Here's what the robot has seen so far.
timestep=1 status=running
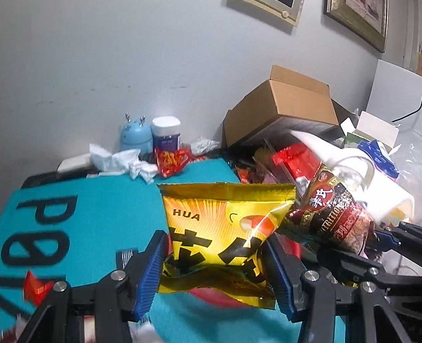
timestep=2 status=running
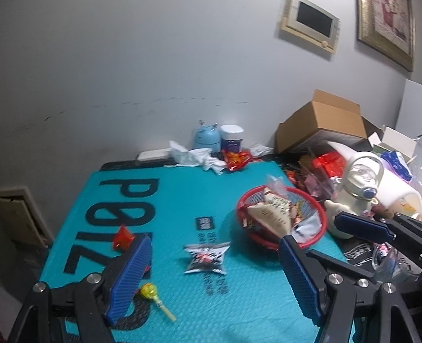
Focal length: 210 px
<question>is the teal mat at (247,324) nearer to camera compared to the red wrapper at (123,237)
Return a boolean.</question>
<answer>True</answer>
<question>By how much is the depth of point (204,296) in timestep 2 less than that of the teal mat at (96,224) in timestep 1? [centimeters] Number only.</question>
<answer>4.8</answer>
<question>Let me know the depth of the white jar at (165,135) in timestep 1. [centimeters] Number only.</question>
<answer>49.5</answer>
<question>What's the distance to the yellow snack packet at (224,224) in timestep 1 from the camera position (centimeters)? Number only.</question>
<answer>9.7</answer>
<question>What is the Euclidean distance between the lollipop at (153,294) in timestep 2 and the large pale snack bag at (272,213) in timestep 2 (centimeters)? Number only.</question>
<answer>22.0</answer>
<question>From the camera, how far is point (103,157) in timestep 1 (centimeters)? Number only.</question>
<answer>43.2</answer>
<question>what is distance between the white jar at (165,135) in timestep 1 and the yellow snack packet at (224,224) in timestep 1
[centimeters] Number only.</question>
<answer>43.1</answer>
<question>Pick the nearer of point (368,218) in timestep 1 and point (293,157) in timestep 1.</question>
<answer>point (368,218) in timestep 1</answer>
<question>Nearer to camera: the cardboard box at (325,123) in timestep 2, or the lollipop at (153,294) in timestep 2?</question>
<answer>lollipop</answer>
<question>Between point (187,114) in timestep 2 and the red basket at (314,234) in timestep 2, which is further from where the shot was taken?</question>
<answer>point (187,114) in timestep 2</answer>
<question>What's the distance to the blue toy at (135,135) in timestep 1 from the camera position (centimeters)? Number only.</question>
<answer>45.8</answer>
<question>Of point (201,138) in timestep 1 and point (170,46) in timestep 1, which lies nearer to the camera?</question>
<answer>point (170,46) in timestep 1</answer>
